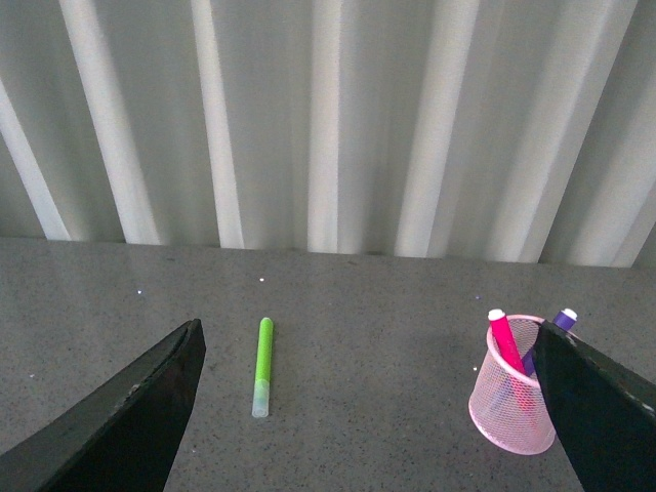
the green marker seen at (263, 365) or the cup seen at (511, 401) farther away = the green marker
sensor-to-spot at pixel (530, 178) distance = 60 cm
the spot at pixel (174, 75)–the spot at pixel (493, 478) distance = 61 cm
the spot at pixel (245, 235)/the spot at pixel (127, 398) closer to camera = the spot at pixel (127, 398)
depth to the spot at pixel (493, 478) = 36 cm
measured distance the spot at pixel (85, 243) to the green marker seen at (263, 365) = 42 cm
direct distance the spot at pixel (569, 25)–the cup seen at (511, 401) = 45 cm
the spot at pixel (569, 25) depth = 49 cm
